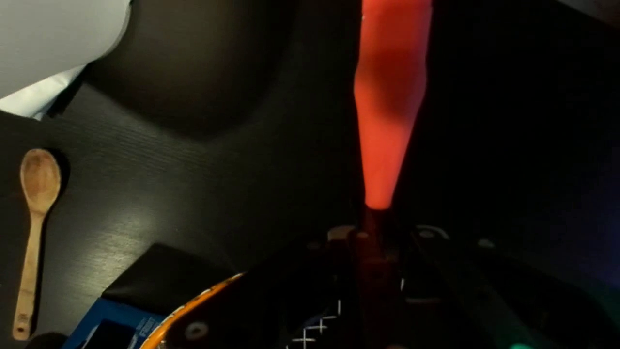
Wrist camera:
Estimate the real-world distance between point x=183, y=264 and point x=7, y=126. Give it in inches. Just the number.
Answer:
10.6
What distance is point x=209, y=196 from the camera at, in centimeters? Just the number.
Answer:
46.8
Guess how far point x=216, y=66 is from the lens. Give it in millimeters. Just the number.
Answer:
417
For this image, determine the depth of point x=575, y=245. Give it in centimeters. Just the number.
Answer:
52.3
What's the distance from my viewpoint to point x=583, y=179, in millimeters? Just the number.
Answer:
485
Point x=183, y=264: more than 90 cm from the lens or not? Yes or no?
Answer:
No
